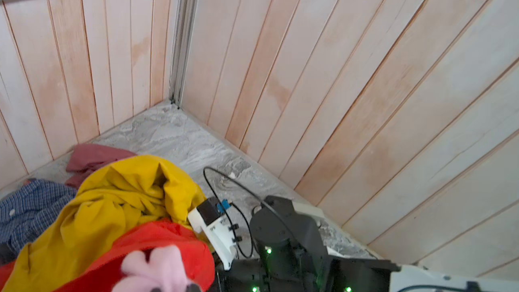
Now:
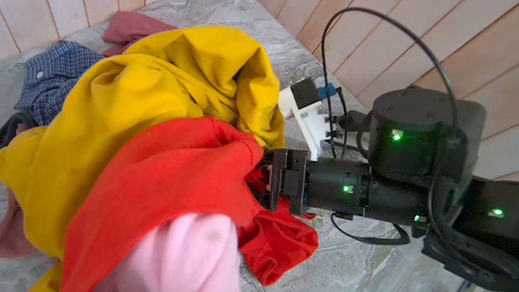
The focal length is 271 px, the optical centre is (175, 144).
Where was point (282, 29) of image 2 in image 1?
[210, 136]
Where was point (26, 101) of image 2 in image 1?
[1, 238]
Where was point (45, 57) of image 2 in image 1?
[16, 196]
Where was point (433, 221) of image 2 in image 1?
moved
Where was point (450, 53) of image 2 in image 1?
[324, 142]
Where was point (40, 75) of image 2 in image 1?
[12, 212]
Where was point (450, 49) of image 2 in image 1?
[323, 139]
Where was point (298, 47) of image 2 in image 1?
[224, 148]
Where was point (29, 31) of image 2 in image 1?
[1, 175]
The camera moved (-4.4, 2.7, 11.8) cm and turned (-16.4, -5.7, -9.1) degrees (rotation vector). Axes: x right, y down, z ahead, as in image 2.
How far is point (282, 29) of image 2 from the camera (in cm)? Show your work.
In image 1: (210, 136)
Lens distortion: small, but non-square pixels can throw off triangulation
Depth ≈ 60.3 cm
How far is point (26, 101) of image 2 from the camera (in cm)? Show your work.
In image 1: (1, 238)
Lens distortion: small, but non-square pixels can throw off triangulation
Depth ≈ 41.9 cm
